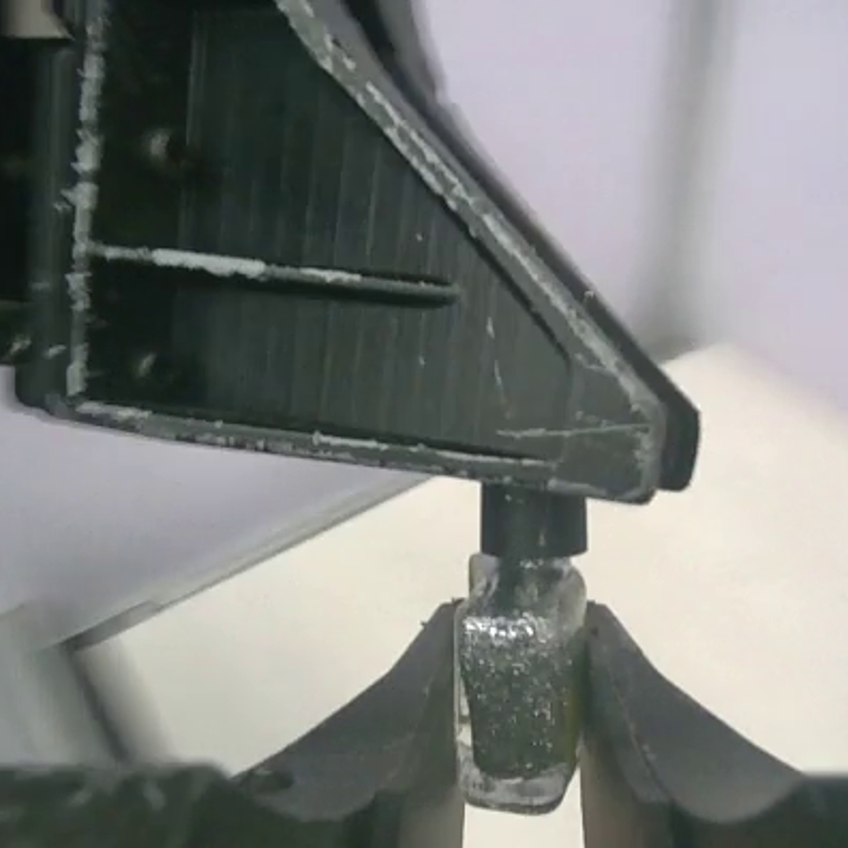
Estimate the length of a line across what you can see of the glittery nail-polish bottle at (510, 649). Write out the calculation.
Actual size ≈ 1.8 cm
Endpoints: (456, 647), (582, 652)
Size in pixels = √((582 - 456)² + (652 - 647)²) = 126 px
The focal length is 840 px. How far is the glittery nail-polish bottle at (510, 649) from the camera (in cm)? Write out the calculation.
Depth = focal length · actual size / size in pixels = 840 · 1.8 / 126 = 12.0 cm
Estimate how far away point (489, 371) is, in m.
0.110
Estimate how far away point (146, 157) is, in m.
0.111
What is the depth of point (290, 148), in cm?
11.2
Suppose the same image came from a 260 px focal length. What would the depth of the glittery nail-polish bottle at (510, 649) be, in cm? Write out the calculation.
Depth = focal length · actual size / size in pixels = 260 · 1.8 / 126 = 3.7 cm
